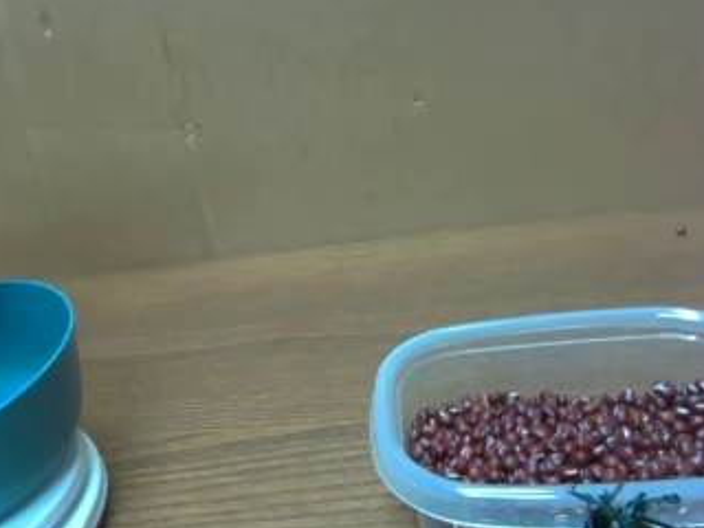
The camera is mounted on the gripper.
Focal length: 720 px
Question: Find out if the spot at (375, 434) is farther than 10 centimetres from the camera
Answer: yes

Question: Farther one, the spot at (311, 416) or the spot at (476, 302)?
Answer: My answer is the spot at (476, 302).

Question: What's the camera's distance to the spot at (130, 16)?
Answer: Roughly 55.9 centimetres.

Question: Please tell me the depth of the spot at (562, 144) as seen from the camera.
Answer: 59.9 centimetres, roughly.

